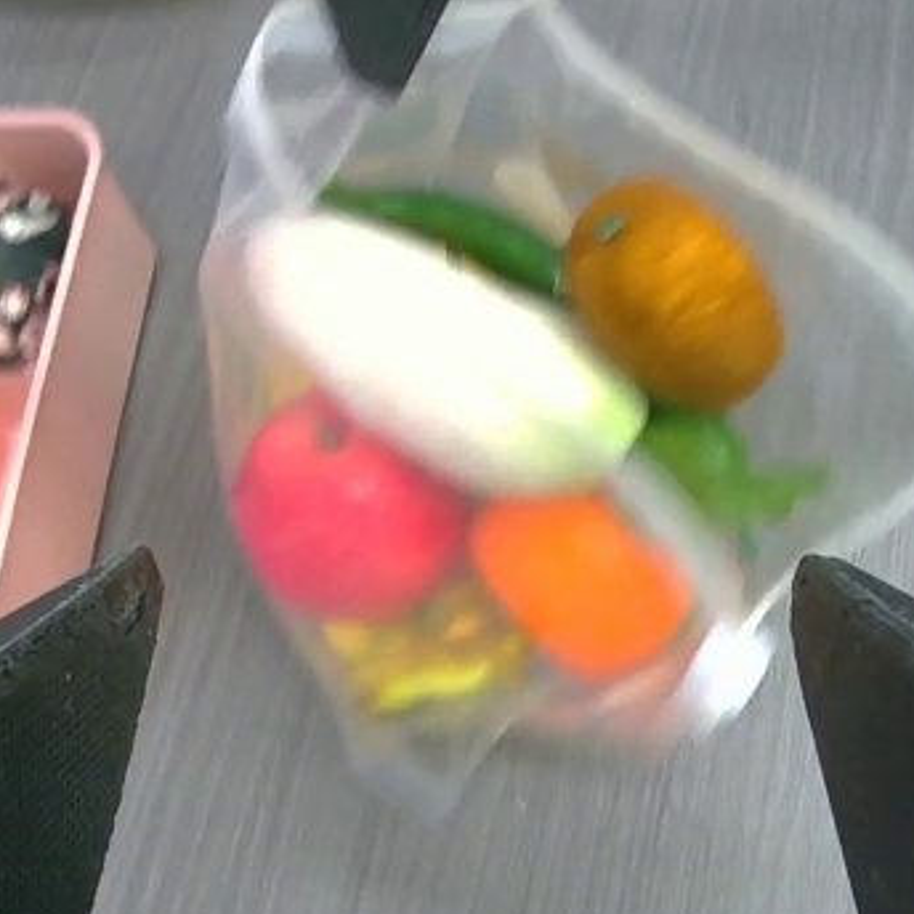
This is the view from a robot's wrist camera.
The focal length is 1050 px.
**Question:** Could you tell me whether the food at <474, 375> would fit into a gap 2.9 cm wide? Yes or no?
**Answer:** No

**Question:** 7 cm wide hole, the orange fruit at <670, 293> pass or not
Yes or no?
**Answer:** Yes

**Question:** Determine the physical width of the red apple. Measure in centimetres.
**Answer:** Around 7.3 cm across.

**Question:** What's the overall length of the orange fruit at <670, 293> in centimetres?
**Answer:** 6.8 cm end to end.

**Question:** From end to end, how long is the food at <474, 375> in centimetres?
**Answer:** Roughly 12.4 cm at its longest.

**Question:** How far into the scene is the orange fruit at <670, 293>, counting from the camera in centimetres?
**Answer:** 27.0 cm from the camera.

